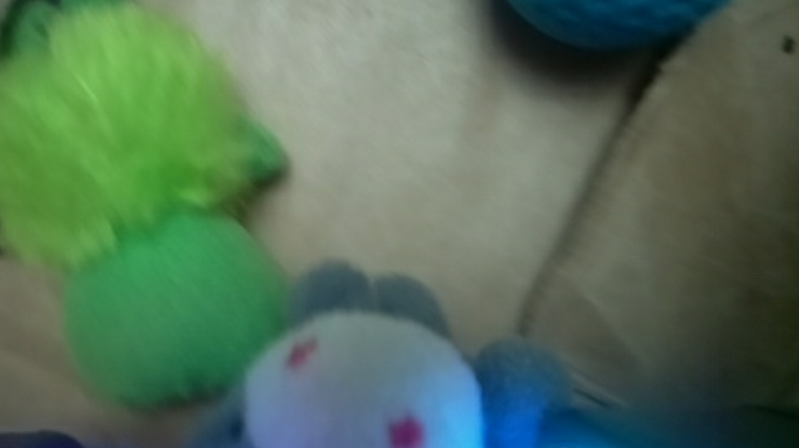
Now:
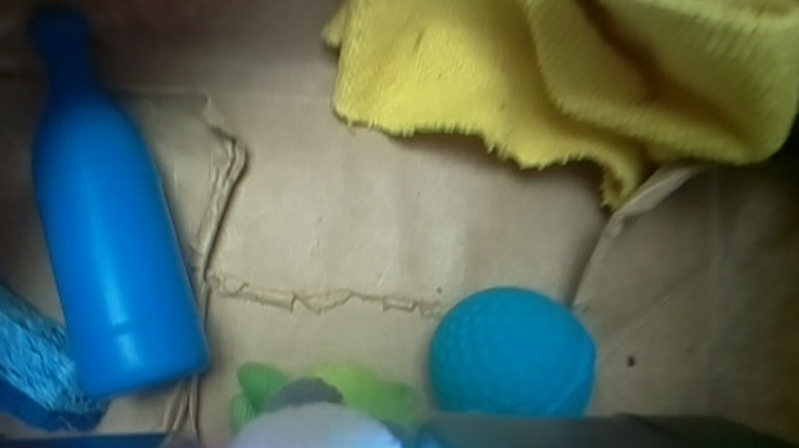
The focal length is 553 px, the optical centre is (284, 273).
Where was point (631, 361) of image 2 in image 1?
[787, 45]
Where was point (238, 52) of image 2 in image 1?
out of view
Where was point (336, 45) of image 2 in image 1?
out of view
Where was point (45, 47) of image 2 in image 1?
out of view
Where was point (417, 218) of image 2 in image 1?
out of view
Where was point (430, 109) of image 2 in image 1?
out of view
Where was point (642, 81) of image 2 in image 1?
out of view
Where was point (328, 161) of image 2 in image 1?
out of view
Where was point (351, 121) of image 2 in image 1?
out of view
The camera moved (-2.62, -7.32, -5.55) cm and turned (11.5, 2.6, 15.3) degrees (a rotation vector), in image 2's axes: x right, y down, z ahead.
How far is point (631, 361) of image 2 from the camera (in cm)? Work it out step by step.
Match in image 1: (787, 45)
Lens distortion: too large to triangulate
Estimated depth: about 16.2 cm
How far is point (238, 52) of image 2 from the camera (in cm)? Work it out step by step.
Match in image 1: out of view, so can't triangulate
Estimated depth: about 16.9 cm
